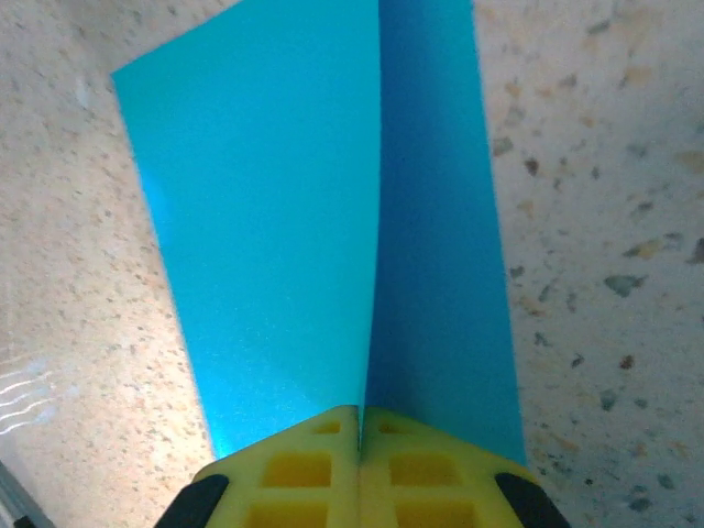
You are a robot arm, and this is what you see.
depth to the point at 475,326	0.075 m
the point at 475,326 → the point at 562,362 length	0.015 m
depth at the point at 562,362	0.068 m
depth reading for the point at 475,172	0.069 m
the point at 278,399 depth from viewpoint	0.115 m
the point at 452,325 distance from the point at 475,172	0.027 m
